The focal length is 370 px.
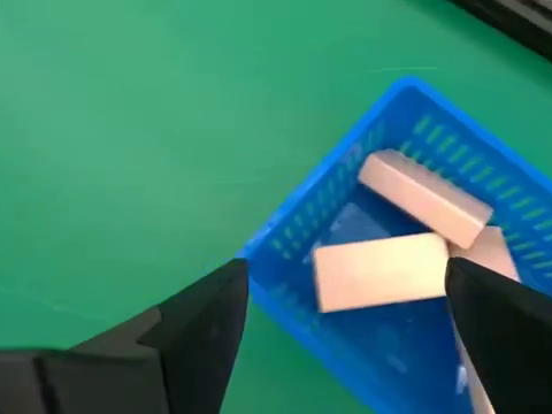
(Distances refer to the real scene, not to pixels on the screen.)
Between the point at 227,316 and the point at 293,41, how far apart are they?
0.183 metres

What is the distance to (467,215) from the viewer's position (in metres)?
0.150

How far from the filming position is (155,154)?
0.210 metres

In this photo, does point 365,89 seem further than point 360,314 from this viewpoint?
Yes

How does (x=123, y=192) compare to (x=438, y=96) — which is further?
(x=123, y=192)

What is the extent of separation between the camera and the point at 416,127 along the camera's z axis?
157mm

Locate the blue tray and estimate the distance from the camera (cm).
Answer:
(285, 259), 16.7 cm

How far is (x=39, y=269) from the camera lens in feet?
0.662

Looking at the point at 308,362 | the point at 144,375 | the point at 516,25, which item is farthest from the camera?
the point at 516,25

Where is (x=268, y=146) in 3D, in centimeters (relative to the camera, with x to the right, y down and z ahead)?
(-0.4, -3.3, 20.6)

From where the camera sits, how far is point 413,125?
15.8 centimetres

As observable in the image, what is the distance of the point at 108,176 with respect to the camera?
0.689ft

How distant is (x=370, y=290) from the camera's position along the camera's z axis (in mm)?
152

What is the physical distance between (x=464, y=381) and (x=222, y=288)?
151mm

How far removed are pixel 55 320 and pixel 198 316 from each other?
6.37 inches

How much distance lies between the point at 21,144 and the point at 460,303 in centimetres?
23.5

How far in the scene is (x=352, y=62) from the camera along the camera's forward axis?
0.698ft

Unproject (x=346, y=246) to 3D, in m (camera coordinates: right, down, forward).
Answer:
(0.031, 0.017, 0.156)
